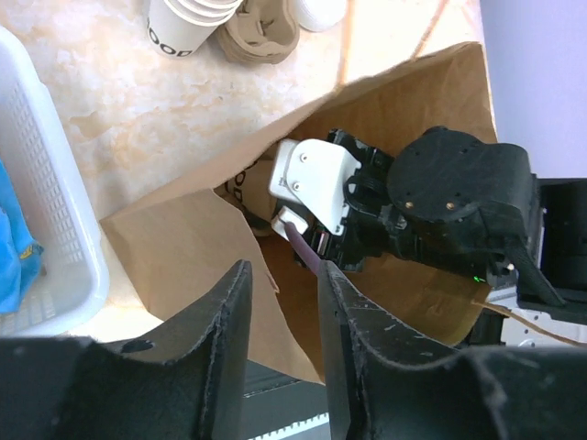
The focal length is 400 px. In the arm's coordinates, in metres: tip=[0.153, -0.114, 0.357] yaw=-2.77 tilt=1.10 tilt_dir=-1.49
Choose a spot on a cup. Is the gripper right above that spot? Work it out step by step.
Cup: pixel (182, 27)
Going straight down, the gripper lands at: (133, 276)
Gap right in the image ≈ 0.019 m
Gap up in the image ≈ 0.260 m
Image right, in the arm's axes = (cos(yaw), sin(yaw)) = (cos(-2.77), sin(-2.77)) = (-0.932, -0.363)
Image up, in the arm's axes = (-sin(yaw), cos(yaw)) = (0.363, -0.932)
Move = gap right × image right + gap up × image up = 0.019 × (-0.932, -0.363) + 0.260 × (0.363, -0.932) = (0.077, -0.249) m
Target = tip + move = (0.153, -0.114) + (0.077, -0.249) = (0.230, -0.363) m
Length of the move = √(0.077² + (-0.249)²) = 0.261 m
Lined up (within 0.02 m)? 0.261 ≥ 0.02, so no
